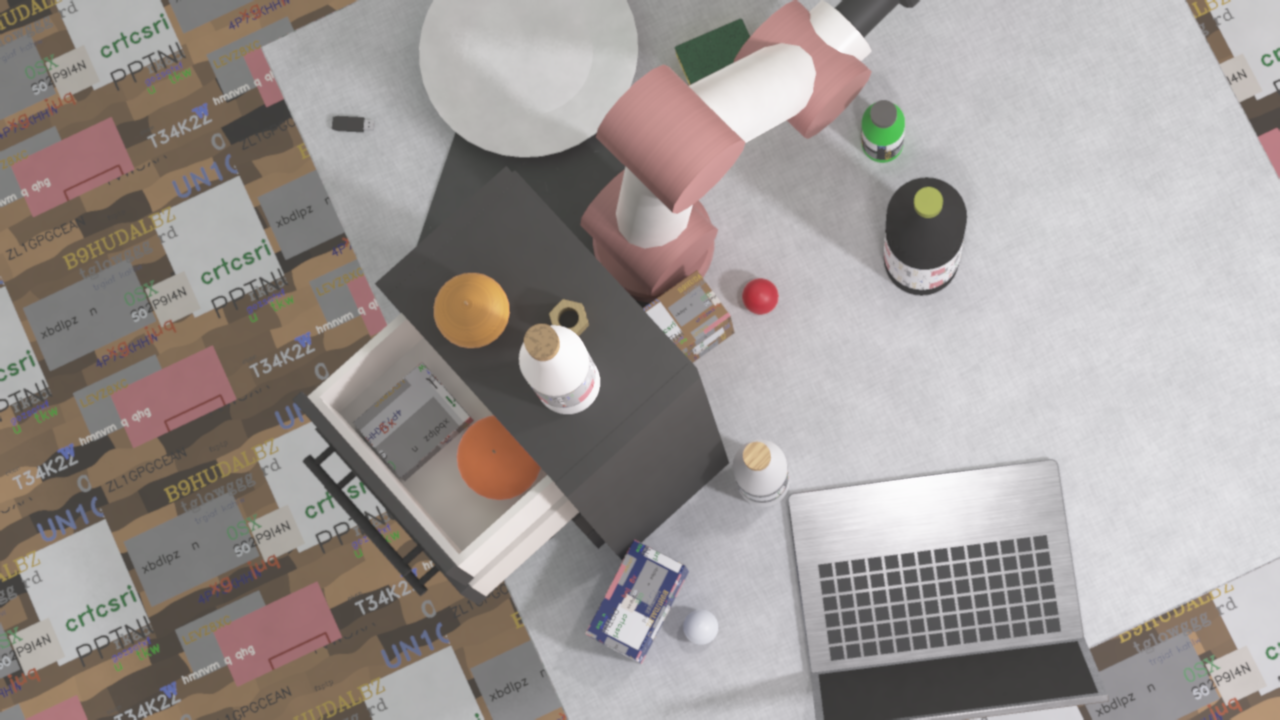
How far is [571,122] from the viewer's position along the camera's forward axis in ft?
10.964

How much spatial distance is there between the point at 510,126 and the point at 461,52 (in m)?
0.110

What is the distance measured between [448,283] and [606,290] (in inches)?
5.98

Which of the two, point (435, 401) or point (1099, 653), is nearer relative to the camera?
point (435, 401)

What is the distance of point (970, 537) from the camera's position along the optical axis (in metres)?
3.231

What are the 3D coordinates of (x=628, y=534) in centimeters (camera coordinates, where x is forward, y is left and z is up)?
(313.3, 1.3, -19.3)

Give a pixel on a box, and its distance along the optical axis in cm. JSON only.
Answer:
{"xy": [692, 316], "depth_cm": 319.2}

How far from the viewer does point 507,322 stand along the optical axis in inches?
105.05

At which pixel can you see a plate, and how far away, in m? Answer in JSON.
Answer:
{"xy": [527, 69], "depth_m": 3.365}

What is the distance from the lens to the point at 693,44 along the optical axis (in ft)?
10.915

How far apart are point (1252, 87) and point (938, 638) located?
1146mm

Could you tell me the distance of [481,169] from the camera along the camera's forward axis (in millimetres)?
3353

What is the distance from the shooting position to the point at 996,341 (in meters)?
3.277

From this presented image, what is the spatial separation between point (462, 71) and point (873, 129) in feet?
1.669

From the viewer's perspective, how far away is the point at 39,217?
159.83 inches

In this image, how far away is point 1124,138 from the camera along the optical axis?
330.5 cm

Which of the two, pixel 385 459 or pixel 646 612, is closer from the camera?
pixel 385 459

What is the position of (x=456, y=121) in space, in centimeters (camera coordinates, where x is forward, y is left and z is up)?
(334.6, 21.7, 28.2)

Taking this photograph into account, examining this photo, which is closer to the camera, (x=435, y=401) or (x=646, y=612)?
(x=435, y=401)
